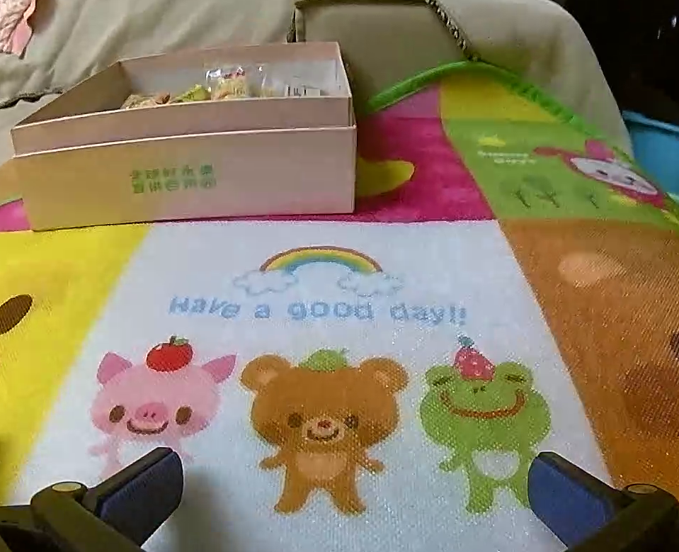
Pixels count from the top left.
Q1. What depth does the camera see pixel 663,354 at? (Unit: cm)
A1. That's 18.4 centimetres.

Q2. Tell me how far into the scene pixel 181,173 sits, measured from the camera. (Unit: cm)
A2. Looks like 26.8 centimetres.

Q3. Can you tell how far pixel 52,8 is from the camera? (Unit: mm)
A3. That's 882 millimetres.

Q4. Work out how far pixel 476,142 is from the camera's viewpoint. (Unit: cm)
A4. It's 37.6 centimetres away.

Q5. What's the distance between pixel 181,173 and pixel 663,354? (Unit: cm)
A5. About 24.7 centimetres apart.

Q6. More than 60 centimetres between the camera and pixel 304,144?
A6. no

